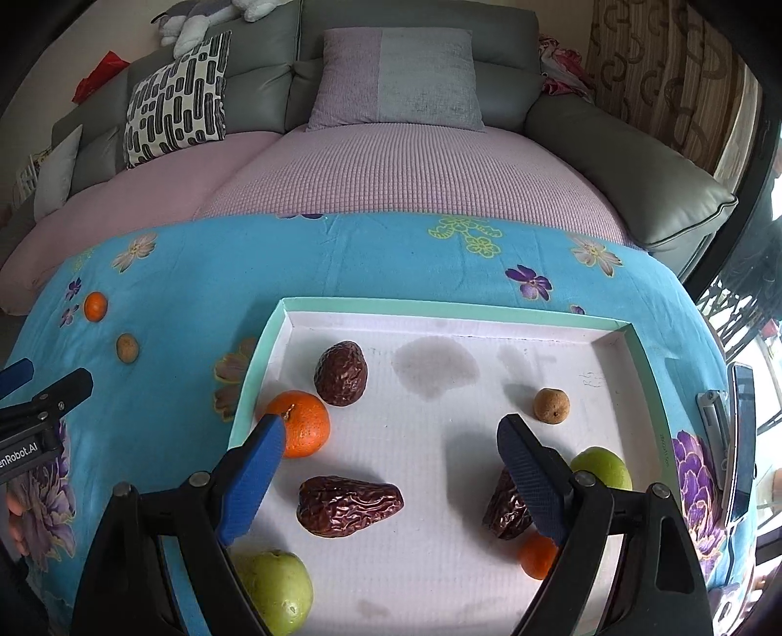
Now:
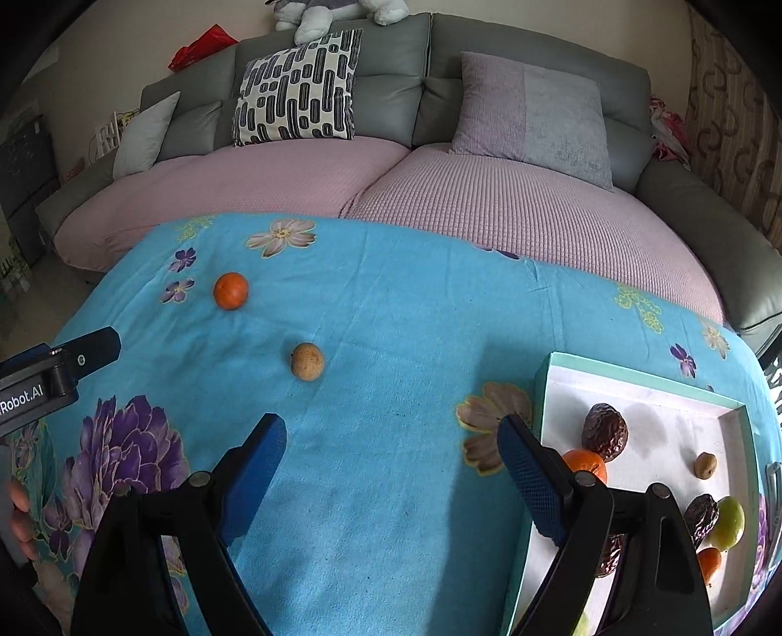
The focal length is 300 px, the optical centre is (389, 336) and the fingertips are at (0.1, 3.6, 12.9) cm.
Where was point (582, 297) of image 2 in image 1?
[378, 237]
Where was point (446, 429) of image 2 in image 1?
[204, 383]
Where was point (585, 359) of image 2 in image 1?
[335, 298]
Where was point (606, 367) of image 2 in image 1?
[369, 302]
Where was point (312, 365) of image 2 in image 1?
[126, 350]
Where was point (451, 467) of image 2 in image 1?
[201, 415]
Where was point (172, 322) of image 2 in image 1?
[65, 340]
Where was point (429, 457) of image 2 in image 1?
[186, 409]
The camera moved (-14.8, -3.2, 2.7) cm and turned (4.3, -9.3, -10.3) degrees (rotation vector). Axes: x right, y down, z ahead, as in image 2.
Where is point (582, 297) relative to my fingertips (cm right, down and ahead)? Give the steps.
Match in image 1: (378, 237)
Lens distortion: too large to triangulate
Depth ≈ 26.4 cm
Right of the camera ≈ 20.2 cm
Down from the camera ≈ -4.1 cm
From the fingertips = (right, down, depth) - fingertips = (20.2, -4.1, 26.4) - (0.1, 3.6, 12.9) = (20.1, -7.7, 13.5) cm
Would the fingertips close on that exact spot? no
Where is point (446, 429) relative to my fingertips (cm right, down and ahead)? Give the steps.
Match in image 1: (204, 383)
Lens distortion: too large to triangulate
Depth ≈ 18.4 cm
Right of the camera ≈ 3.7 cm
Down from the camera ≈ 6.0 cm
From the fingertips = (right, down, depth) - fingertips = (3.7, 6.0, 18.4) - (0.1, 3.6, 12.9) = (3.6, 2.4, 5.5) cm
Would the fingertips close on that exact spot? no
